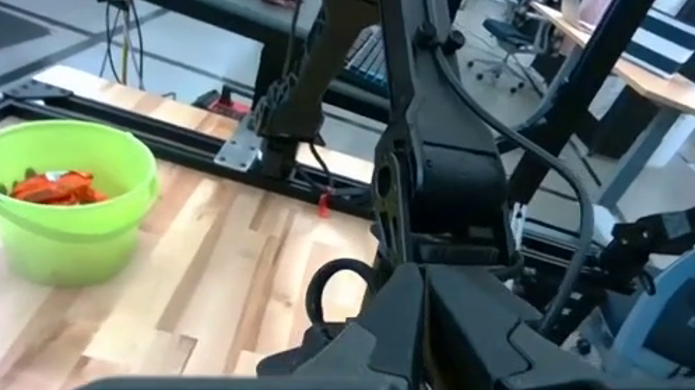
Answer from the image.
Say which is nearer to the lens: pixel [141, 242] or pixel [660, 305].
The nearer one is pixel [141, 242].
Tell me the distance from the viewpoint to pixel [41, 165]. Report lengths in centimetres.
It's roughly 50 cm from the lens.
Depth reading at pixel [249, 245] in centimetres?
Pixel [249, 245] sits about 59 cm away.
